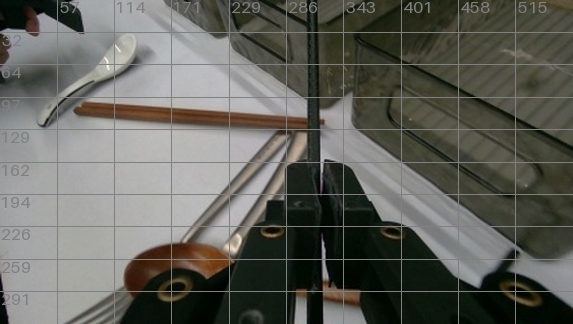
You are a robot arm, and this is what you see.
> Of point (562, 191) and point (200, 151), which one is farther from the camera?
Point (200, 151)
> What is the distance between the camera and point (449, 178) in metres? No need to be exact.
0.18m
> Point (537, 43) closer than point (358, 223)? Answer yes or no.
No
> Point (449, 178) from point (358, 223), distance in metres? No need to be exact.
0.13m
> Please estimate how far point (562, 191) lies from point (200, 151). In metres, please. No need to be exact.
0.23m
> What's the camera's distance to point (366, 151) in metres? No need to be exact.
0.22m
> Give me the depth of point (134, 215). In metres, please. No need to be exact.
0.22m
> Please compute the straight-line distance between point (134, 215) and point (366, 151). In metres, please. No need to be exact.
0.18m
